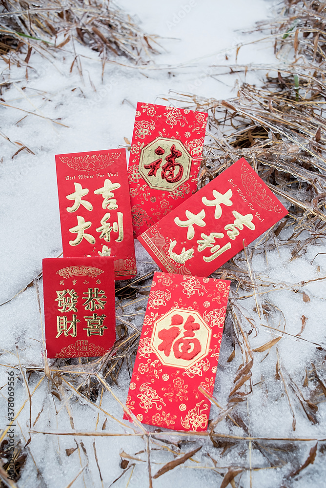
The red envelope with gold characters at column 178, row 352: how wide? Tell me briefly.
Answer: Roughly 3.3 inches.
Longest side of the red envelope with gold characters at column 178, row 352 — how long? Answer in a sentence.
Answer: I make the red envelope with gold characters at column 178, row 352 about 6.3 inches.
